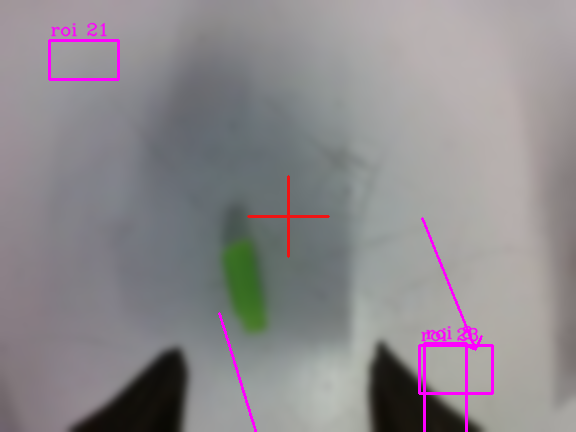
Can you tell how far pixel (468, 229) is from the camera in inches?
5.7 inches
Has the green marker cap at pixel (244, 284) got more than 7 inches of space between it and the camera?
no
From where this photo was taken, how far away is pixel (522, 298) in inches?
5.6 inches
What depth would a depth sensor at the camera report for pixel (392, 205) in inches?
5.8 inches
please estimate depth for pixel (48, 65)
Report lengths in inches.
5.9 inches
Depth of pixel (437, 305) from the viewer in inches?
5.7 inches
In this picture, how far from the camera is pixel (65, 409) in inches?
5.6 inches
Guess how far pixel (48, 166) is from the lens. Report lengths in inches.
5.8 inches
